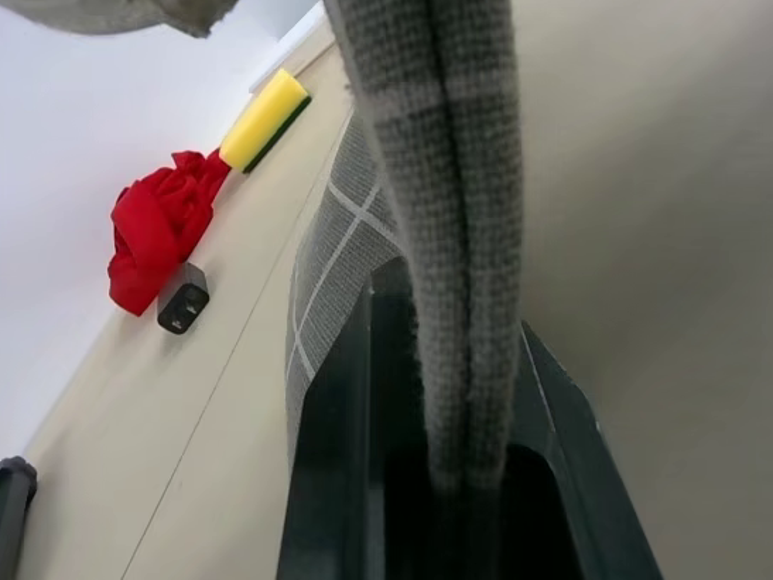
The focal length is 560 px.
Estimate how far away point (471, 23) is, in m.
0.05
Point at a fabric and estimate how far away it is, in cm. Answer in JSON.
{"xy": [161, 215], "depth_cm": 51.9}
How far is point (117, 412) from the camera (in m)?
0.44
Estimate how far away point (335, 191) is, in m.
0.12
